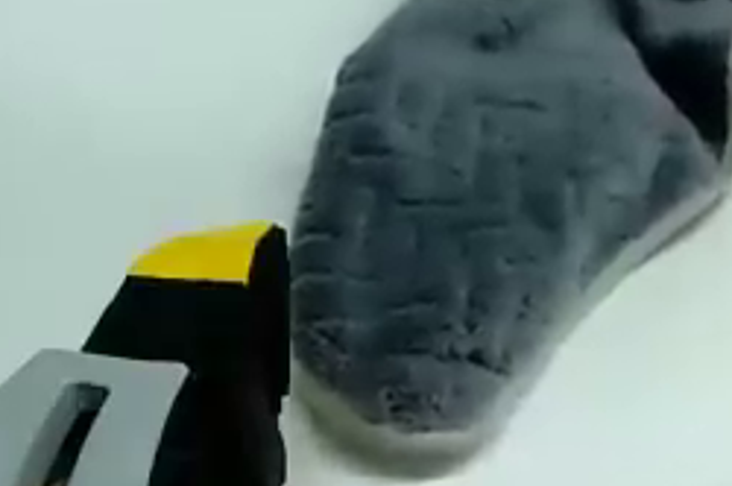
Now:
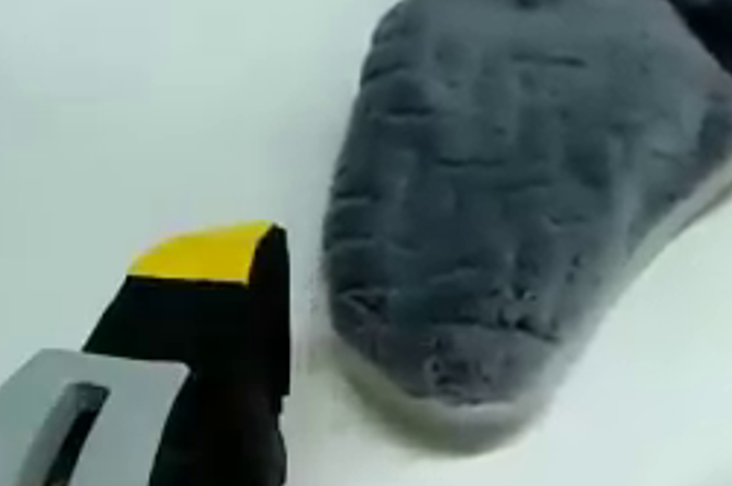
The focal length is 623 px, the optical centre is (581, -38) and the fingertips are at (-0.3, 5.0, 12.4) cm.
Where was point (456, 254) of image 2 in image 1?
[412, 289]
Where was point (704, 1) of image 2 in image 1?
[664, 43]
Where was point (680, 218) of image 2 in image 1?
[633, 257]
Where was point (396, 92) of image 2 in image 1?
[359, 133]
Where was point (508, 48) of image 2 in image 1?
[468, 91]
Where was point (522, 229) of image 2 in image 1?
[476, 268]
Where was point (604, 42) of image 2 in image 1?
[564, 86]
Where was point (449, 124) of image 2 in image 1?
[408, 165]
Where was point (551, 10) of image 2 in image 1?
[512, 53]
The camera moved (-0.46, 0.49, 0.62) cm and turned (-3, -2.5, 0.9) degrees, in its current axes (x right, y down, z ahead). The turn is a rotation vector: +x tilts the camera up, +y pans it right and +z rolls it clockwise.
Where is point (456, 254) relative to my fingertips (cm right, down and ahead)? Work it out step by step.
In image 1: (412, 289)
Lens distortion: too large to triangulate
Depth by eye: about 12.6 cm
Right of the camera: about -2.8 cm
Down from the camera: about 6.5 cm
Offset = (right, down, depth) - fingertips = (-2.8, 6.5, 12.6) - (-0.3, 5.0, 12.4) = (-2.5, 1.5, 0.2) cm
Between the fingers? maybe
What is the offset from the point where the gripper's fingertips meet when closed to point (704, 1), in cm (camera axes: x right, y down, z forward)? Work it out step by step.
In image 1: (664, 43)
Lens distortion: small
With the camera's turn undone = (664, 43) rotated by (3, 2.5, -0.9) degrees = (692, 9)
Disparity in x = 692 - 704 = -12 px
Pixels from centre = 692 - 581 = 111 px
Depth = (focal length * move right - pixels from centre * move ahead) / disparity = (623 * (-0.46) - 111 * 0.62) / (-12) = (-286.58 - 68.82) / (-12) = -355.4 / (-12) = 29.6 cm
Right of the camera = (x - centre x) * depth / focal length = (704 - 581) * 29.6 / 623 = 5.8 cm
Down from the camera = (y - centre y) * depth / focal length = (1 - (-38)) * 29.6 / 623 = 1.9 cm
Offset = (right, down, depth) - fingertips = (5.8, 1.9, 29.6) - (-0.3, 5.0, 12.4) = (6.1, -3.1, 17.2) cm
Between the fingers? no
